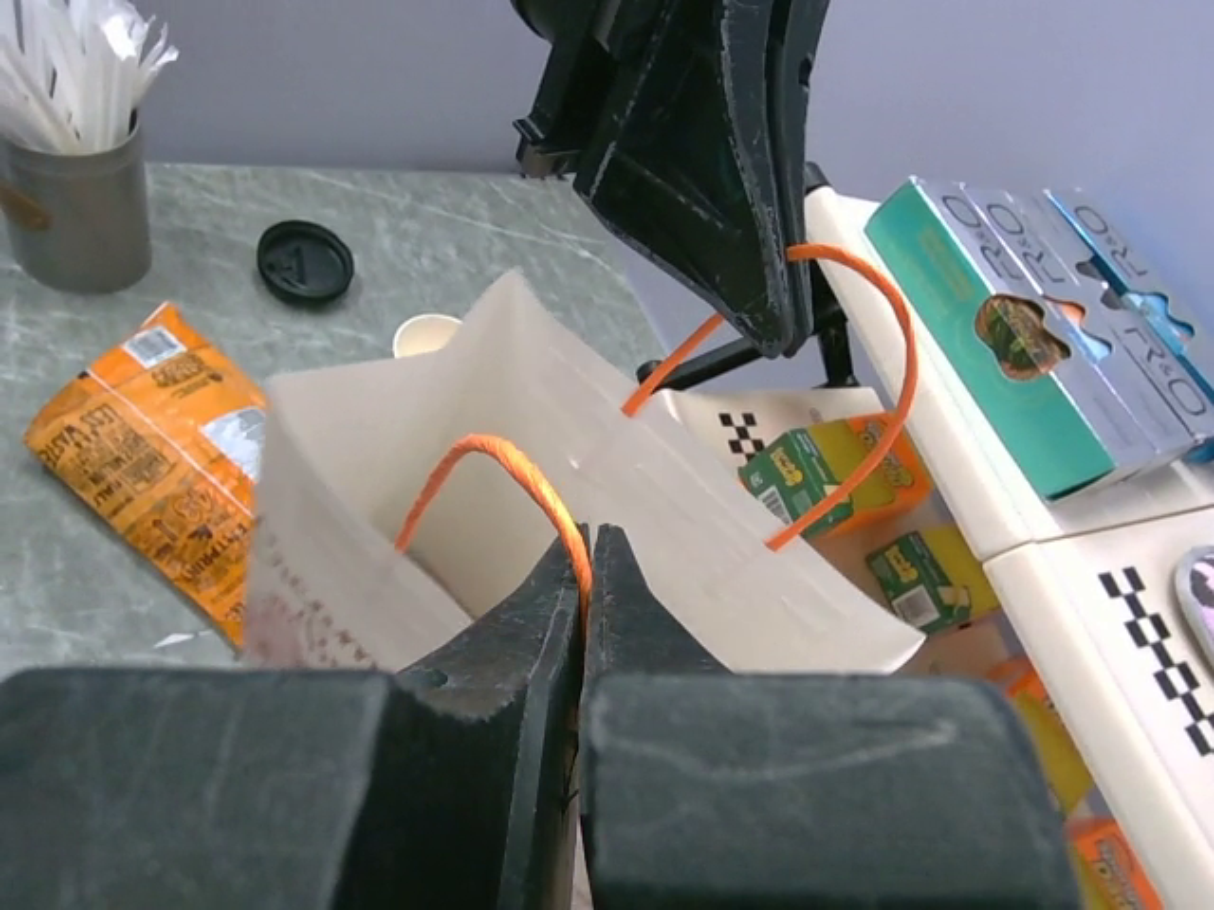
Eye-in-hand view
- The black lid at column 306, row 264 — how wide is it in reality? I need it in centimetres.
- 9.2 centimetres.
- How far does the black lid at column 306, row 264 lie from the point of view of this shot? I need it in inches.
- 30.0 inches.
